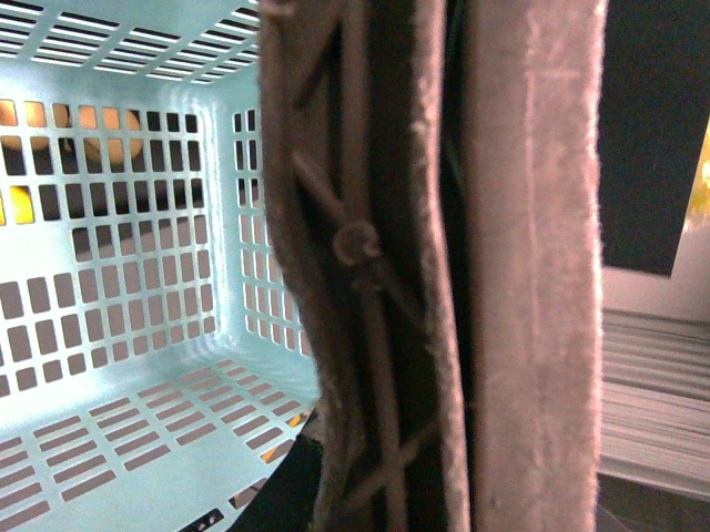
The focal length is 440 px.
Is the point at column 69, row 241 set back farther from the camera than the point at column 244, row 245? No.
What is the Euclidean distance between the point at column 49, row 213 and the point at column 30, row 305 in cm? I'd say 6 centimetres.
Quick one: depth of the point at column 88, row 241 in cm? The depth is 29 centimetres.
The point at column 148, row 472 to the point at column 88, row 241, how far in cm? They're about 15 centimetres apart.
